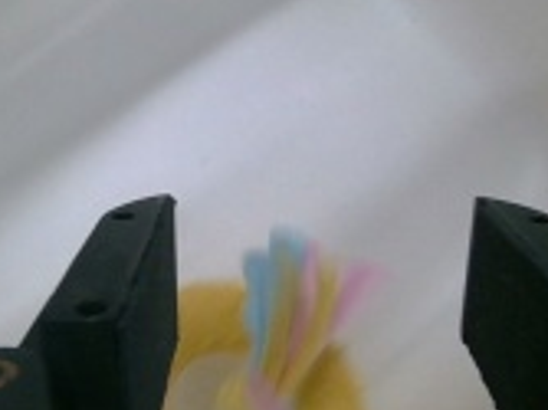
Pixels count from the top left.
depth reading for point <234, 296> ... 216mm.
estimated 3D distance, point <447, 267> to point <467, 408> ... 45mm.
point <546, 270> depth ... 84mm.
point <467, 408> depth value ... 224mm.
depth reading for point <67, 83> ... 225mm.
